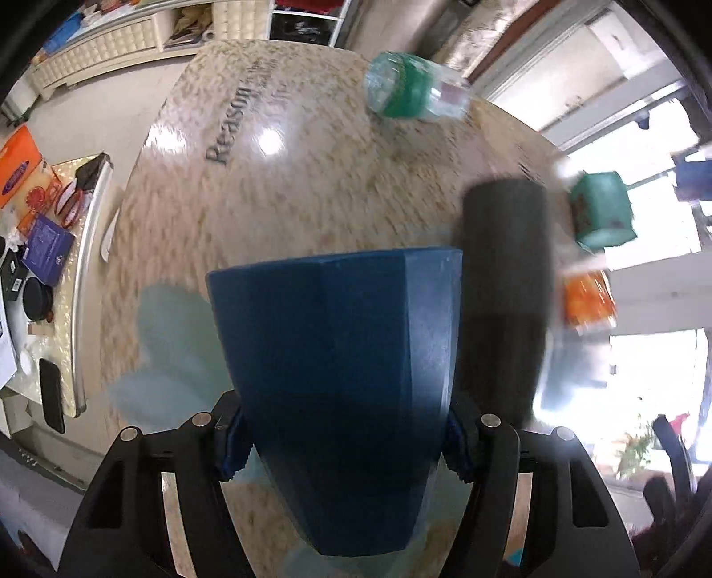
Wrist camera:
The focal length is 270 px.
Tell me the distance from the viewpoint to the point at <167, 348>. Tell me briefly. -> 14.3 centimeters or so.
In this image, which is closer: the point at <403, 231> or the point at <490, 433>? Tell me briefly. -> The point at <490, 433>, it seems.
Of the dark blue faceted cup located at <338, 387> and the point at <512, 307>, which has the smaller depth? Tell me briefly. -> The dark blue faceted cup located at <338, 387>, I think.
